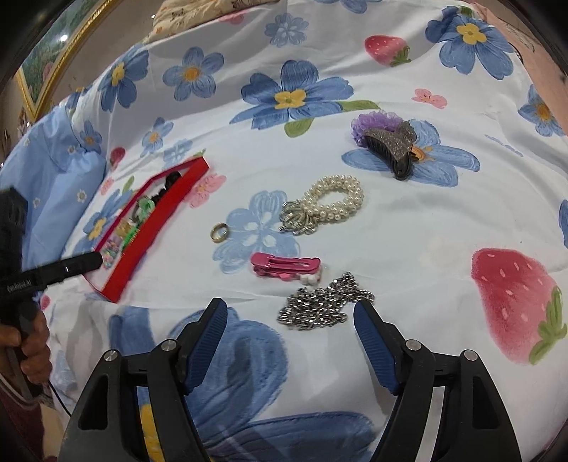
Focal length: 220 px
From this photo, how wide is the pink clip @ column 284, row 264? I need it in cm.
1.9 cm.
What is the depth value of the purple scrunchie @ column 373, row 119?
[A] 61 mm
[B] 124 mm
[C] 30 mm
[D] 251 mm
D
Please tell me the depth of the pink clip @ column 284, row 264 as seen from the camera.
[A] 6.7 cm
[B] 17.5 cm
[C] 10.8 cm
B
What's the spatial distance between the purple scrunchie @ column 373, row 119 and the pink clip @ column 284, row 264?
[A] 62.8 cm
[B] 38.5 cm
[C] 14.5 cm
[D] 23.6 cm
D
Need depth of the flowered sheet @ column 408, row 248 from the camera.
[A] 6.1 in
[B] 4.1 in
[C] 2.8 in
A
